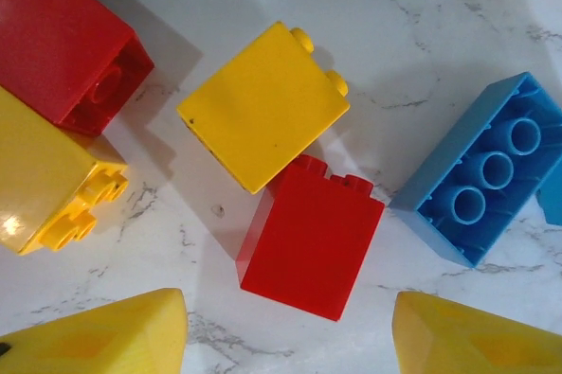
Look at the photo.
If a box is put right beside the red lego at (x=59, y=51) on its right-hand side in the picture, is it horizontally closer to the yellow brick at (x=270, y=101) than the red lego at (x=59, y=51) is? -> yes
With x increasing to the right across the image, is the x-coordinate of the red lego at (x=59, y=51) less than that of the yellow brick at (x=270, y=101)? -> yes
